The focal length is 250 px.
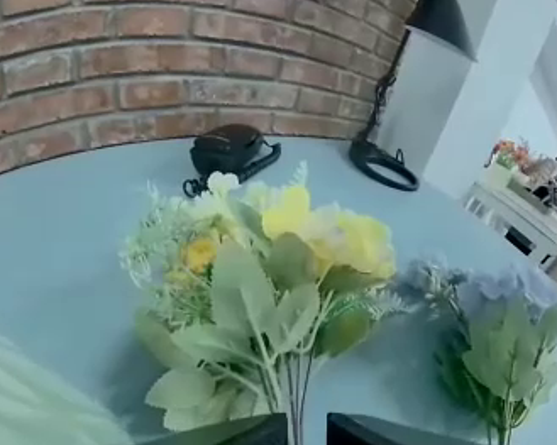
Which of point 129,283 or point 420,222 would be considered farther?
point 420,222

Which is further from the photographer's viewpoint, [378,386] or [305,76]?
[305,76]

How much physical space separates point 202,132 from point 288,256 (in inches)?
18.29

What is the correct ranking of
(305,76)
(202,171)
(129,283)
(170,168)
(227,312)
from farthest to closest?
(305,76) > (170,168) > (202,171) > (129,283) > (227,312)

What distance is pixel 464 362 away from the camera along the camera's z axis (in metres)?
0.139

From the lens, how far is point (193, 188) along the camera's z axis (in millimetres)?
304

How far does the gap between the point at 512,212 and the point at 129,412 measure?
3.878 feet

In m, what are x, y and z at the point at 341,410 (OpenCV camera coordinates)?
(0.038, 0.116, 0.127)

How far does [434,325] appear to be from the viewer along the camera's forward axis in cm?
19.7

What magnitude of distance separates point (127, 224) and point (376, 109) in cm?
54.3

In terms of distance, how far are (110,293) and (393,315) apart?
24.0cm

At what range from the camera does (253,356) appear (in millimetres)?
105

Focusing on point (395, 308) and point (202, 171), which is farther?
point (202, 171)

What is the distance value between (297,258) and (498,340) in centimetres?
15.6

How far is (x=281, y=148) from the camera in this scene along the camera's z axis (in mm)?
531

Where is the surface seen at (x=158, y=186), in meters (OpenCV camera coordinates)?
(-0.154, -0.050, 0.328)

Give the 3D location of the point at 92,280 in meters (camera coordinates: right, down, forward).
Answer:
(-0.157, 0.040, 0.190)

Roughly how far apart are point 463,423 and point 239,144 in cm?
38.4

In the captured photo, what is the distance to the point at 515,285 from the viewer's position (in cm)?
14.0

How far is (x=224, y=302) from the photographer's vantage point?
0.110m

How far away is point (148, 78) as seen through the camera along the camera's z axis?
411mm

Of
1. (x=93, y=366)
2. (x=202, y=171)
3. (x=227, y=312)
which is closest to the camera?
(x=227, y=312)

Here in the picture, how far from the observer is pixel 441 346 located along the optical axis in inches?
7.01
